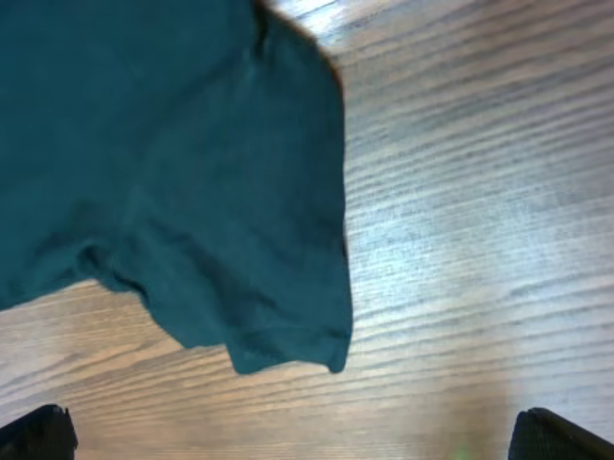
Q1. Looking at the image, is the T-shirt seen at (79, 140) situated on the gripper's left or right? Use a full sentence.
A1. The lateral correction needed for the T-shirt is to the left.

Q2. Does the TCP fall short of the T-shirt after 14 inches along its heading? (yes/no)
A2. No.

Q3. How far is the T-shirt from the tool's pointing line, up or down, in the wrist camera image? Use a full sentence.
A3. Viewed through the wrist-mounted camera, the T-shirt is displaced vertically from the gripper's boresight by 1.2 inches up.

